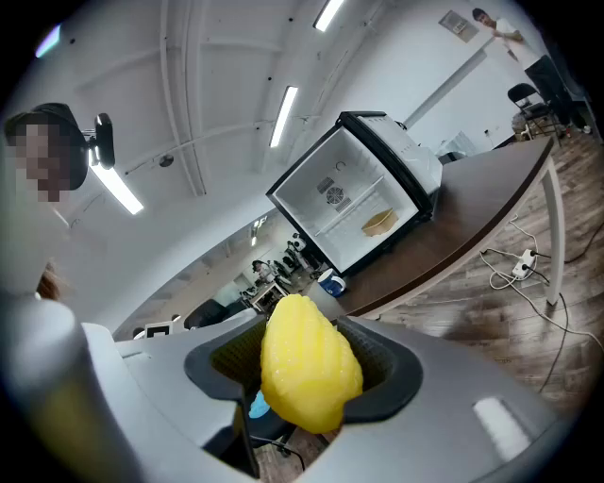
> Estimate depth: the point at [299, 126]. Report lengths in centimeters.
302.8 centimeters, roughly.
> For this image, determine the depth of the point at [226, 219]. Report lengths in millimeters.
The camera is 3028 millimeters from the point at [226, 219].
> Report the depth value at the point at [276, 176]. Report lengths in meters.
Around 4.013 meters.
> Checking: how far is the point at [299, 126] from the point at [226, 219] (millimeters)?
I'd say 2924 millimeters.
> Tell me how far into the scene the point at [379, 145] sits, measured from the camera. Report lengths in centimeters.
About 39.3 centimeters.
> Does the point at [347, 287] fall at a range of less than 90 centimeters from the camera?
yes
